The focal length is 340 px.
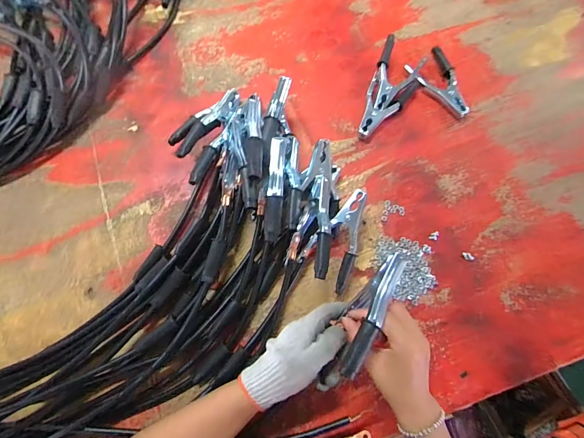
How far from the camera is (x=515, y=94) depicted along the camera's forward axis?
63.5 centimetres

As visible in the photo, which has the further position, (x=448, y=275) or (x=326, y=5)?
(x=326, y=5)

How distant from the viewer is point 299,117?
0.603 meters

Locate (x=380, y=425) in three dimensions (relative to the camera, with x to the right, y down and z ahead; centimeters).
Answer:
(11.5, 27.1, 44.0)

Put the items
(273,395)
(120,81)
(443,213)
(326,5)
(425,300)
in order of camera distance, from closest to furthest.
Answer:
(273,395) < (425,300) < (443,213) < (120,81) < (326,5)

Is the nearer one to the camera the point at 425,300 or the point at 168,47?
the point at 425,300

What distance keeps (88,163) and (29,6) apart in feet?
1.291

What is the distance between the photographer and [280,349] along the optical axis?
1.245ft

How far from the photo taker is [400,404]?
0.363 meters

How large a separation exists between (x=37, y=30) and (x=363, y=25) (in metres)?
0.634

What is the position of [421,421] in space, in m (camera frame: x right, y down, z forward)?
(0.138, 0.215, 0.357)

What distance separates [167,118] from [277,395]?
485 millimetres

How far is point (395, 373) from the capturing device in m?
0.357

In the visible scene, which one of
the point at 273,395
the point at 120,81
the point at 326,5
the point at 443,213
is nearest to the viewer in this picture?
the point at 273,395

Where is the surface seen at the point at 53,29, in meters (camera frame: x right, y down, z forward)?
(-0.466, -0.370, 0.657)

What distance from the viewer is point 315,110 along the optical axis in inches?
24.07

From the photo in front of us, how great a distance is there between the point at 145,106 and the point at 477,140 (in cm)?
59.7

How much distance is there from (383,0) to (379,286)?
0.641m

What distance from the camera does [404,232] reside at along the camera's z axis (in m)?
0.530

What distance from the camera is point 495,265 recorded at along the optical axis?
0.519m

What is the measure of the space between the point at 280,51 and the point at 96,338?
57.9 centimetres

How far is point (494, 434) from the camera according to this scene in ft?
2.255
